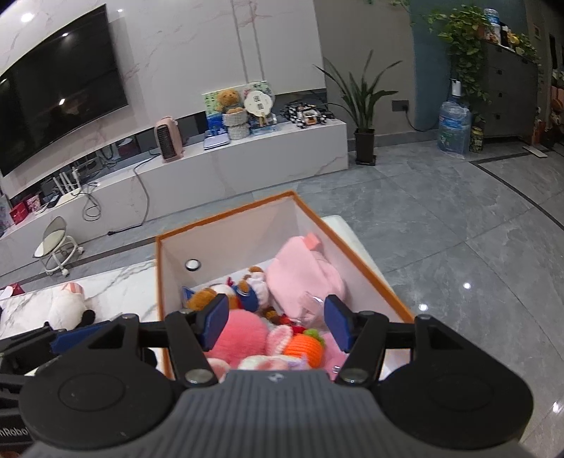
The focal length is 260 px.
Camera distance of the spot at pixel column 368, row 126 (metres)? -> 1.49
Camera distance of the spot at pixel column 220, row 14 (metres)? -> 1.08
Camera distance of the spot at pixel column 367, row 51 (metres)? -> 1.37
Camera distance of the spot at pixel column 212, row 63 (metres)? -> 1.26
